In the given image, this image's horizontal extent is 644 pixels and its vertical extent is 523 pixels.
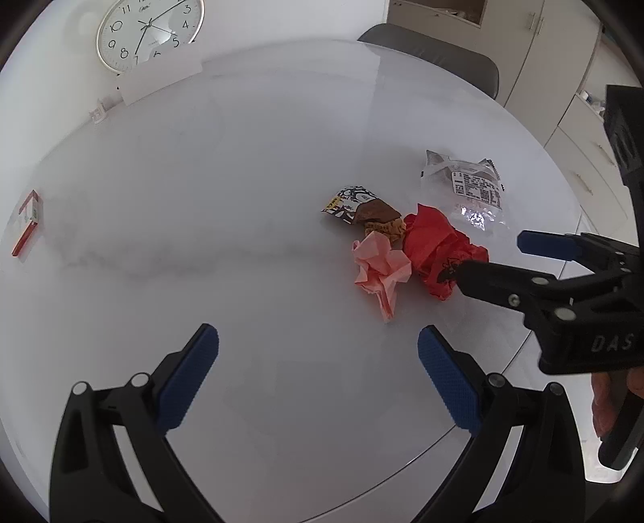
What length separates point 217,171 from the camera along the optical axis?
0.748ft

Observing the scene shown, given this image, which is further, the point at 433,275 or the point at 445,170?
the point at 445,170

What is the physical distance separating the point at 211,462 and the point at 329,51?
0.731 meters

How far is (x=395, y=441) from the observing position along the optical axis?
12.8 cm

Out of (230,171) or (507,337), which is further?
(230,171)

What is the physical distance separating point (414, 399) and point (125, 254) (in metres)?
0.270

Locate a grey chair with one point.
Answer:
(435, 52)

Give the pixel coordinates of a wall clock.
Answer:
[148, 31]

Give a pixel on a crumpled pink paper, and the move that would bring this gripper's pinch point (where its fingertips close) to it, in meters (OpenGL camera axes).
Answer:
(380, 271), offset (0.043, 0.028, -0.034)

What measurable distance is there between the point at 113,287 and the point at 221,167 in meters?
0.160

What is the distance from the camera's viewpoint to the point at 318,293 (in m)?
0.175

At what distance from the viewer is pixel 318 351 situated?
15.6 centimetres

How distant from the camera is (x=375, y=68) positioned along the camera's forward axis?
39.0cm

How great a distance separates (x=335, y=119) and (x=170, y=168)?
21.0cm

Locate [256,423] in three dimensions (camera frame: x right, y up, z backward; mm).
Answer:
(-40, -104, -133)

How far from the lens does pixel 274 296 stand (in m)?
0.172

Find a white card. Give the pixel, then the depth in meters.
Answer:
(160,76), 0.332 meters

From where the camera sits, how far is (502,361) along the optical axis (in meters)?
0.151

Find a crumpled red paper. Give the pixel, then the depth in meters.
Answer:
[438, 250], 0.150 meters

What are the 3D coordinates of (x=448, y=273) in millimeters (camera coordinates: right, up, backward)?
(87, -7, -147)

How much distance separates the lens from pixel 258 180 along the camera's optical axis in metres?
0.221

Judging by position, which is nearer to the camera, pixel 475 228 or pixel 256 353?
pixel 256 353

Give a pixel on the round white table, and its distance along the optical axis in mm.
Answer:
(201, 200), 210 mm
